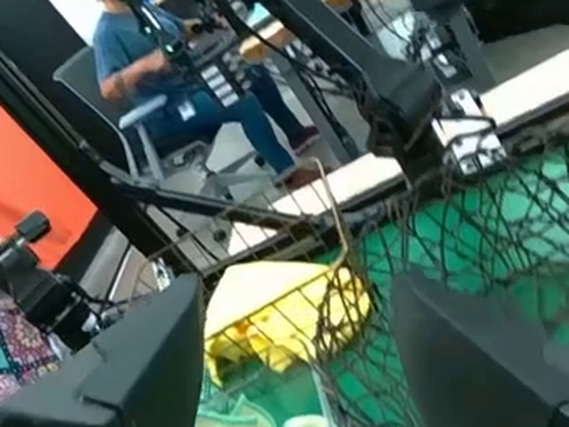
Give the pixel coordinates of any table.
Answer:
column 304, row 15
